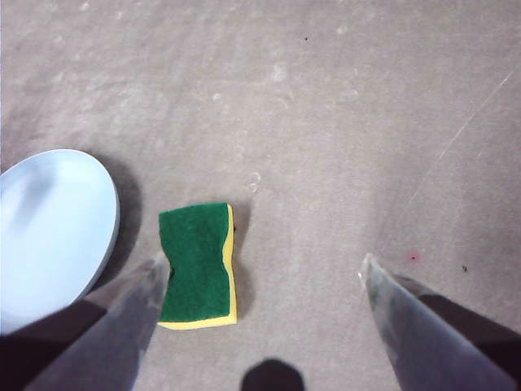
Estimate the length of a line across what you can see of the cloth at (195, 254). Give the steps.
Actual size ≈ 10.2 cm
Edge pixels: (194, 205), (198, 328)
Size in the image = √((198 - 194)² + (328 - 205)²) = 123 px
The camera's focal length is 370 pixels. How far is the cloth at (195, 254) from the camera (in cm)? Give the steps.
Distance from the camera = focal length · actual size / size in the image = 370 · 10.2 / 123 = 30.7 cm
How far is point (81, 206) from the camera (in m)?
0.399
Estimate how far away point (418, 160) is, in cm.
33.0
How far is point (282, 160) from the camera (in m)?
0.367
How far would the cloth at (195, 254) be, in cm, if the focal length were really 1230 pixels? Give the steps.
Distance from the camera = focal length · actual size / size in the image = 1230 · 10.2 / 123 = 102.0 cm
